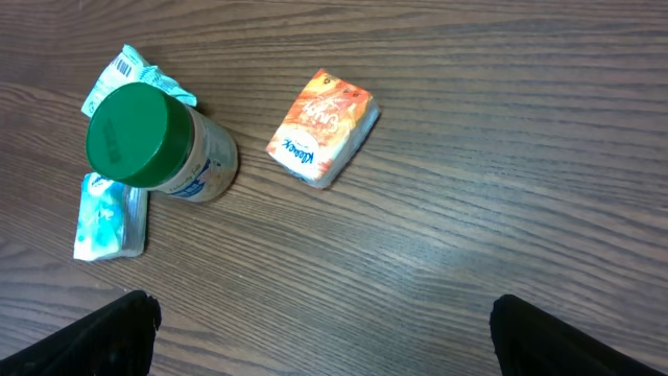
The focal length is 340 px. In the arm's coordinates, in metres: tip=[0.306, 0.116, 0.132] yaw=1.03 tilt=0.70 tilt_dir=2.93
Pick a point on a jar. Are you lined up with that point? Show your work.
Jar: pixel (159, 149)
Where the gripper would land, going straight down: (386, 284)
Offset right in the picture: about -0.125 m
Offset up in the picture: about 0.080 m
Picture right, in the arm's axes = (cos(yaw), sin(yaw)) = (cos(1.03), sin(1.03)) = (0.515, 0.857)
Picture up, in the arm's axes = (-sin(yaw), cos(yaw)) = (-0.857, 0.515)
Move = offset right * picture right + offset up * picture up = -0.125 * (0.515, 0.857) + 0.080 * (-0.857, 0.515) = (-0.133, -0.066) m
New position = tip + move = (0.306, 0.116) + (-0.133, -0.066) = (0.173, 0.050) m
Length of the move = sqrt((-0.133)^2 + (-0.066)^2) = 0.148 m
Lined up (within 0.02 m)? 0.148 >= 0.02, so no
